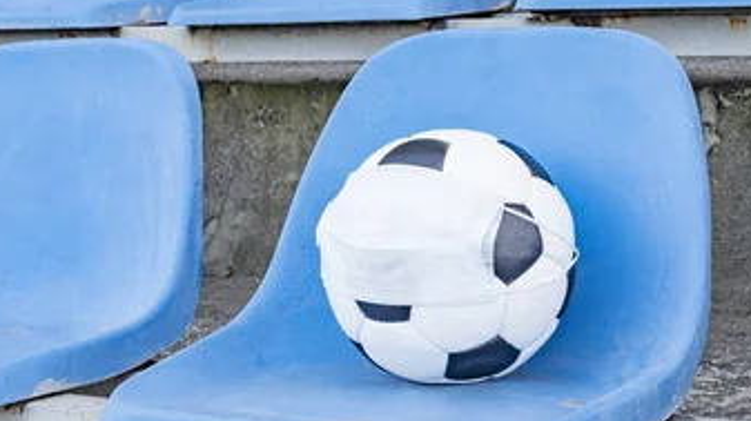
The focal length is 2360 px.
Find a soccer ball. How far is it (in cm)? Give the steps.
Location: (449, 257)
Edge pixels: (346, 335), (549, 177)
Apparent span = √((549 - 346)² + (335 - 177)²) = 257 px
True span ≈ 21.4 cm
Depth = focal length × true span / apparent span = 2360 × 21.4 / 257 = 196.5 cm
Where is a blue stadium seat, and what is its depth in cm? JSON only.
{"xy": [600, 333], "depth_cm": 204.2}
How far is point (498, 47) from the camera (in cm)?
221.2
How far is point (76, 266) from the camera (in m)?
2.377
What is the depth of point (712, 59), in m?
2.530
